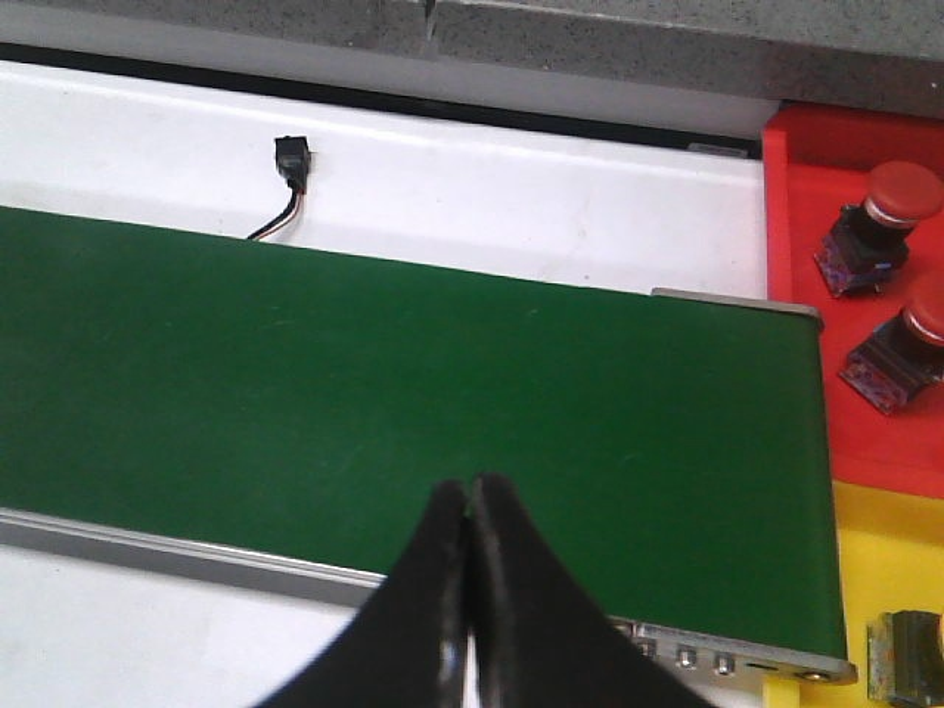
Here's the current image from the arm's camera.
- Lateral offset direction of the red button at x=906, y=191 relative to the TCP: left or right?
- Right
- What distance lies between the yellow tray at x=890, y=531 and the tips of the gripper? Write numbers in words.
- Three hundred four millimetres
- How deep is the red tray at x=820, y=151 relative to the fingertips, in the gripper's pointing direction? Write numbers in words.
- Three hundred seventy-six millimetres
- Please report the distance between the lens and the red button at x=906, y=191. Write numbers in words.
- Three hundred fifty-nine millimetres
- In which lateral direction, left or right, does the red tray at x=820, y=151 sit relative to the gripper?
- Right
